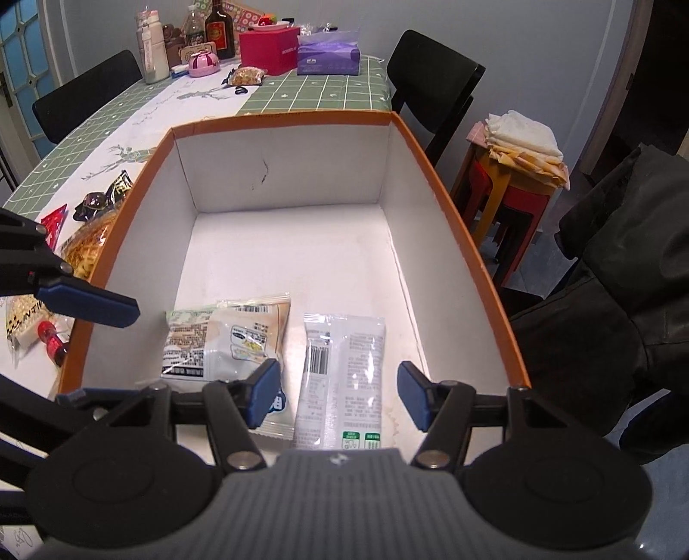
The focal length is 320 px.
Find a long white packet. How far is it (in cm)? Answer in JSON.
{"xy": [345, 371], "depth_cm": 22.7}
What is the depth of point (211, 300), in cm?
27.4
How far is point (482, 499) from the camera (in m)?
0.040
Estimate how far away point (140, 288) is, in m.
0.201
